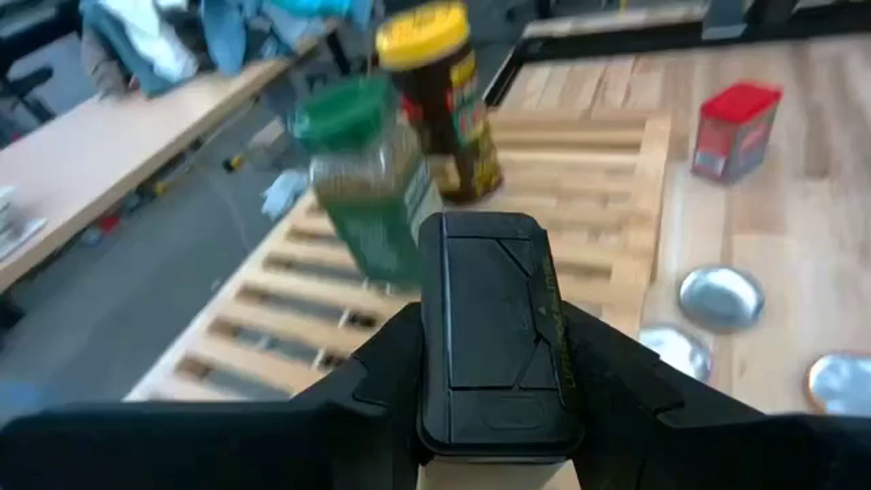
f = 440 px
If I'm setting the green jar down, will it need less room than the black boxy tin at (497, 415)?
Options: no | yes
no
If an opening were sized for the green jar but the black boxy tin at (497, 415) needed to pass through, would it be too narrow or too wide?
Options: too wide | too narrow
too wide
